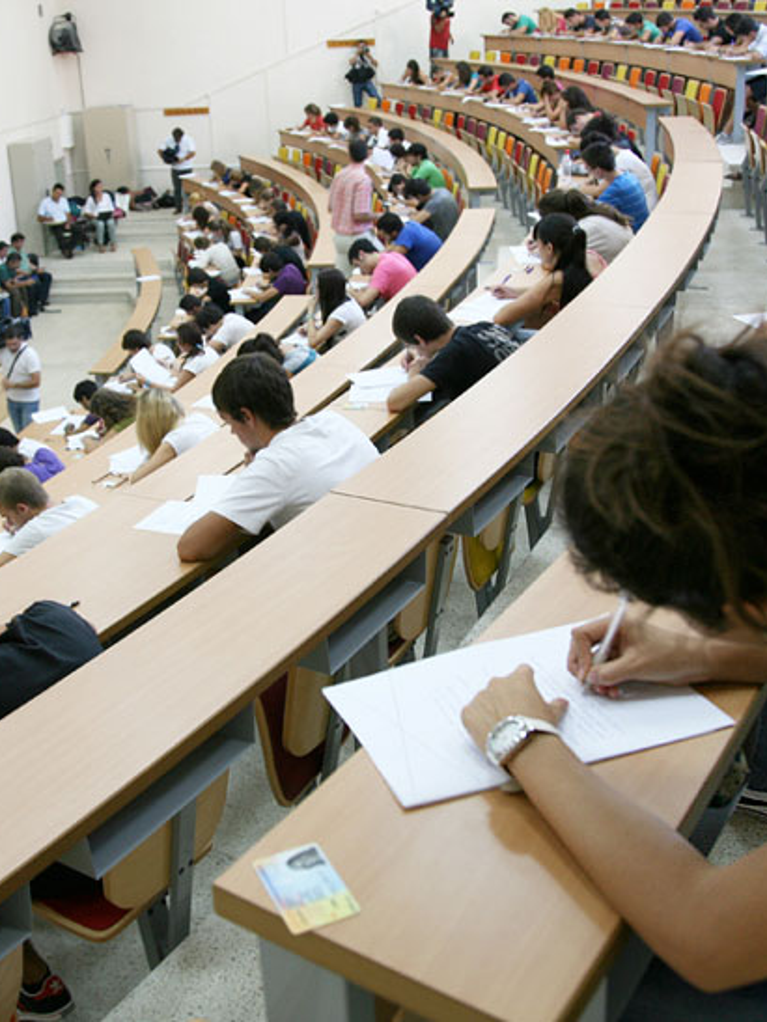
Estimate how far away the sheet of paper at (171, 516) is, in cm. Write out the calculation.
Edge pixels: (135, 529), (206, 509)
Physical size ≈ 21.8 cm
Apparent size = √((206 - 135)² + (529 - 509)²) = 74 px
Focal length ≈ 1090 px
Distance from the camera = focal length × physical size / apparent size = 1090 × 21.8 / 74 = 321.1 cm
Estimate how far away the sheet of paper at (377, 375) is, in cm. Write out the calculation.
Edge pixels: (348, 377), (406, 374)
Physical size ≈ 23.4 cm
Apparent size = √((406 - 348)² + (377 - 374)²) = 58 px
Distance from the camera = focal length × physical size / apparent size = 1090 × 23.4 / 58 = 439.8 cm
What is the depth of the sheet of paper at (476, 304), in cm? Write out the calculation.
Edge pixels: (448, 314), (511, 301)
Physical size ≈ 30.9 cm
Apparent size = √((511 - 448)² + (314 - 301)²) = 64 px
Distance from the camera = focal length × physical size / apparent size = 1090 × 30.9 / 64 = 526.3 cm
